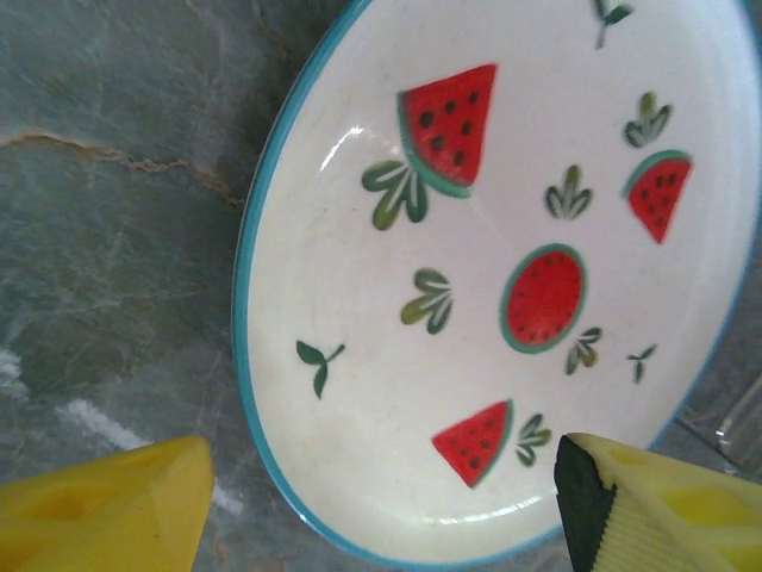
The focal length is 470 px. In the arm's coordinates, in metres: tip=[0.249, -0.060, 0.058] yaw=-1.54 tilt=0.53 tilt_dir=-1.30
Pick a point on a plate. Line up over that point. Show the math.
Plate: at (498, 225)
Where the gripper would land: (310, 377)
Error right in the image ≈ 0.064 m
Error up in the image ≈ 0.034 m
Image right, in the arm's axes = (cos(yaw), sin(yaw)) = (cos(-1.54), sin(-1.54)) = (0.031, -1.000)
Image up, in the arm's axes = (-sin(yaw), cos(yaw)) = (1.000, 0.031)
Move = error right × image right + error up × image up = 0.064 × (0.031, -1.000) + 0.034 × (1.000, 0.031) = (0.036, -0.063) m
Target = tip + move = (0.249, -0.060) + (0.036, -0.063) = (0.285, -0.123) m
Distance to move = √(0.036² + (-0.063)²) = 0.073 m
Lined up before moving (within 0.02 m)? 0.073 ≥ 0.02, so no
